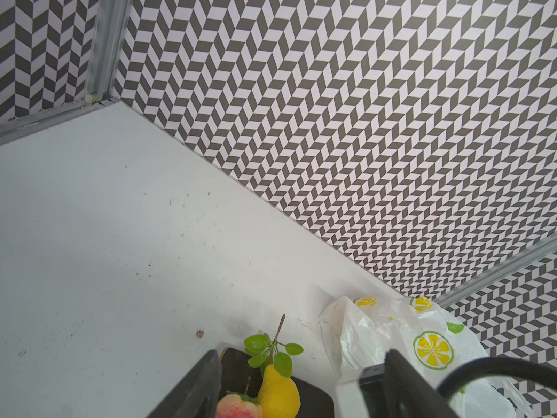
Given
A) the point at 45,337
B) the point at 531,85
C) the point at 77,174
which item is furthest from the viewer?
the point at 531,85

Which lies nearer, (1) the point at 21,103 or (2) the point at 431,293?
(1) the point at 21,103

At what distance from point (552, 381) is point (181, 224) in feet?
1.48

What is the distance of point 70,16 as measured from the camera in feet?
1.35

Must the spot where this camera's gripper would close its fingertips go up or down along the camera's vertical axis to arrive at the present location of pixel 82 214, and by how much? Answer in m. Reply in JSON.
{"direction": "up", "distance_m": 0.049}

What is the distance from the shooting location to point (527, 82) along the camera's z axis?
46.7 cm

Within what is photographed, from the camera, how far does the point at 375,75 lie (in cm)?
48.3

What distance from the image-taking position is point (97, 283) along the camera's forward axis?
298 mm

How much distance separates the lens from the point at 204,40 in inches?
18.86

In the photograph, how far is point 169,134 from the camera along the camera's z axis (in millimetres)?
580

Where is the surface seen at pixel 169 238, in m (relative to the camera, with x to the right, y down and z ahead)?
(-0.178, 0.048, 0.394)

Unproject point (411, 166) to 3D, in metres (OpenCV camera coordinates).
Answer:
(0.336, -0.099, 0.575)

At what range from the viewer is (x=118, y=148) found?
1.495ft

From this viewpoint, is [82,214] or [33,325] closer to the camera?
[33,325]

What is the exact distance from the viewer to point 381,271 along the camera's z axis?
761 mm

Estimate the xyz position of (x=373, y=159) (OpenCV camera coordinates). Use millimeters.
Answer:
(238, -114, 573)

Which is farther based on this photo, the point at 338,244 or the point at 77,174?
the point at 338,244

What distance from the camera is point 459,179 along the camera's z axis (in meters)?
0.58

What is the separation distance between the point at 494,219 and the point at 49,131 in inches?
39.72

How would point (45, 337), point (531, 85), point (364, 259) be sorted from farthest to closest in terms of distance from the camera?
point (364, 259) → point (531, 85) → point (45, 337)

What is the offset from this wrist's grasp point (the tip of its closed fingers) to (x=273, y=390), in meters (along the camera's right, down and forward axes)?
(-0.013, 0.163, 0.199)

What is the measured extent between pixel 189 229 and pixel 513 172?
77.6 cm

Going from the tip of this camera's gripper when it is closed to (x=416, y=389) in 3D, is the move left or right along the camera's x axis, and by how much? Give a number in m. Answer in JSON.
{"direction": "right", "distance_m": 0.035}

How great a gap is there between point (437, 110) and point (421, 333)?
438 millimetres

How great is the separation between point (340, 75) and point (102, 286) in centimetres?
52.4

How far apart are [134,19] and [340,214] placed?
1.923ft

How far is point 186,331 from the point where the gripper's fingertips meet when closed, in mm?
281
